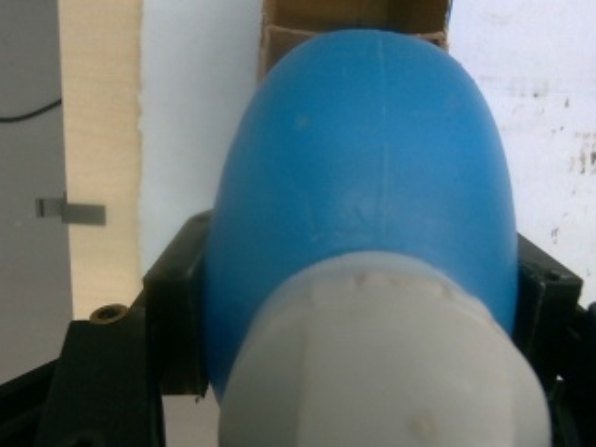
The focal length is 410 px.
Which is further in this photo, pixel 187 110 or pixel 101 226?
pixel 101 226

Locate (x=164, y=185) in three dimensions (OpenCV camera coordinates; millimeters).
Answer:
(-134, -38, 407)

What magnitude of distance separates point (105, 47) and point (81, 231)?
0.19m

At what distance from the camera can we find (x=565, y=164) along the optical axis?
39.2 centimetres

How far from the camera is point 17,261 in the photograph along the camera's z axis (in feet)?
3.69

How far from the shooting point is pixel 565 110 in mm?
383

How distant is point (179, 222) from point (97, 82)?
158 millimetres

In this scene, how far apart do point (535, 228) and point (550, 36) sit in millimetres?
181

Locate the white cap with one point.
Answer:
[380,364]

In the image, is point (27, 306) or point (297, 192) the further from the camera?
point (27, 306)

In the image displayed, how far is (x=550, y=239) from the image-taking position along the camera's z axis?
40.6cm

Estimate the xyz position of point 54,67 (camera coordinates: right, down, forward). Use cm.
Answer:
(-62.4, -39.9, 103.3)

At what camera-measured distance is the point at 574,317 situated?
78mm

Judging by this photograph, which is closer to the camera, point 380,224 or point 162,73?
point 380,224

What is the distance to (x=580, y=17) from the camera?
14.50 inches

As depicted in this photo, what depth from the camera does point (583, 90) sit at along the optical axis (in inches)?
14.95

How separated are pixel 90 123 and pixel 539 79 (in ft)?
1.44

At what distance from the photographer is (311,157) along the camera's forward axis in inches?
2.88

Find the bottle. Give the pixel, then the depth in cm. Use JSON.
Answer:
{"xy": [362, 157], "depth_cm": 7.2}
